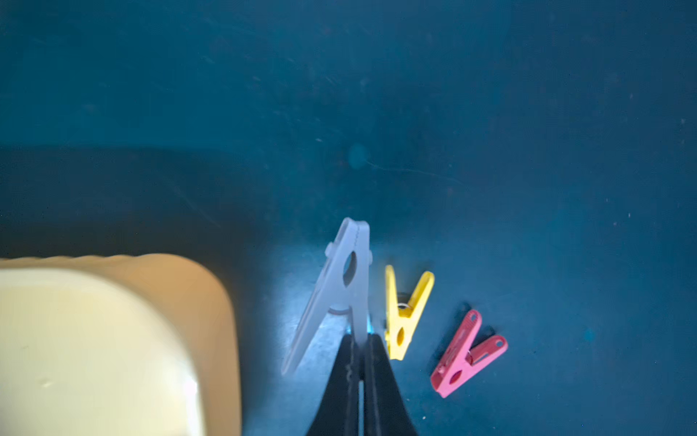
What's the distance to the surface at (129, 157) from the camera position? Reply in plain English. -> 14.5 cm.
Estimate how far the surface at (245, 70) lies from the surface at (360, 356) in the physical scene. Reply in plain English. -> I'd say 15.7 cm.
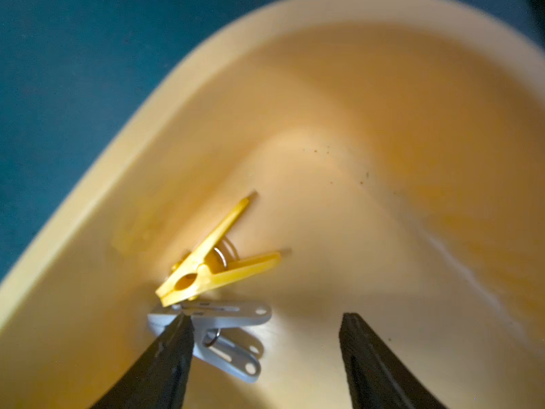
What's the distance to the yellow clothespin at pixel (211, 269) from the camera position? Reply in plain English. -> 10.4 cm.
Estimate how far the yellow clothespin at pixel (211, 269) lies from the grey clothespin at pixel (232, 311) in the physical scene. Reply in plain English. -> I'd say 2.3 cm.
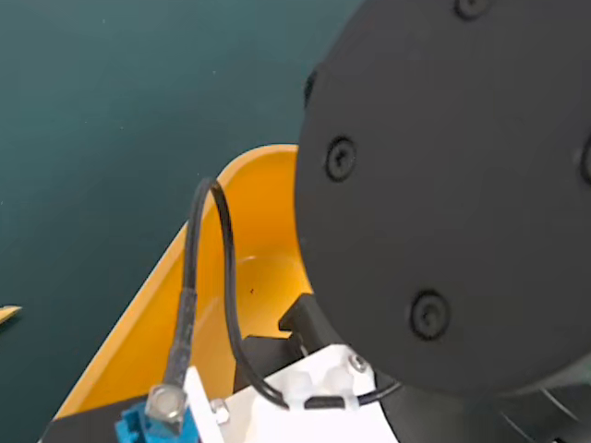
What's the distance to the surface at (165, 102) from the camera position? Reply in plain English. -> 40.6 cm.
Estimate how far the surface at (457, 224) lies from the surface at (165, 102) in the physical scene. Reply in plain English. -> I'd say 33.6 cm.
